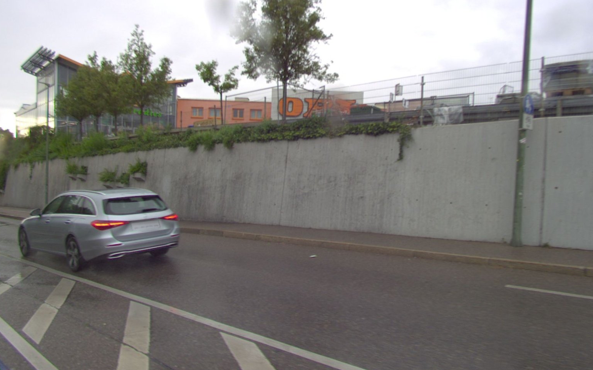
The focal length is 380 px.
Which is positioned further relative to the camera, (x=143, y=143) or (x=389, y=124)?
(x=143, y=143)

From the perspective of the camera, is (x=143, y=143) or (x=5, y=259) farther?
(x=143, y=143)

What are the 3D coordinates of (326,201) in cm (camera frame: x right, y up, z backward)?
(84, -45, -1064)

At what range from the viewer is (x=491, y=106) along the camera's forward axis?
8.77 m

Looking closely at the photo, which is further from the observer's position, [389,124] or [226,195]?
[226,195]

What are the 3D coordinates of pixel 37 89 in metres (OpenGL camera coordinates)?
(-27.93, 10.01, -41.85)

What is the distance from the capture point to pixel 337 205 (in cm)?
1042

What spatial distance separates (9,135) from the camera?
43616 mm

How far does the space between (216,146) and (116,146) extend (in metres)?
9.64

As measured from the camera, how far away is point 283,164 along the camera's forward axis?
11.8 metres

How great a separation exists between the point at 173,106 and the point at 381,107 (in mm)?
38146

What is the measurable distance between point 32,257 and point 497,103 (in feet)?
35.0

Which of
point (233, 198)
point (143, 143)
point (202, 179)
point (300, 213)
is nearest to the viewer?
point (300, 213)

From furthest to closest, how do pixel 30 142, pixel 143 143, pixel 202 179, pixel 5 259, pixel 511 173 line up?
pixel 30 142
pixel 143 143
pixel 202 179
pixel 5 259
pixel 511 173

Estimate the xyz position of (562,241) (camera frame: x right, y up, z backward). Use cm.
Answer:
(499, -103, -714)

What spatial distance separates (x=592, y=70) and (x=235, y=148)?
9933mm

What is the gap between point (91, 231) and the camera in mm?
6493

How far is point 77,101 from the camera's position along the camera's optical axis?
89.2 ft

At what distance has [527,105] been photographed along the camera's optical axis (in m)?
8.35

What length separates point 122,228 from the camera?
19.4 ft

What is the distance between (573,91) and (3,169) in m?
45.1

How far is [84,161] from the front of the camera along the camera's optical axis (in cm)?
2224

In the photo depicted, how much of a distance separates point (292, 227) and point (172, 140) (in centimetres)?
737
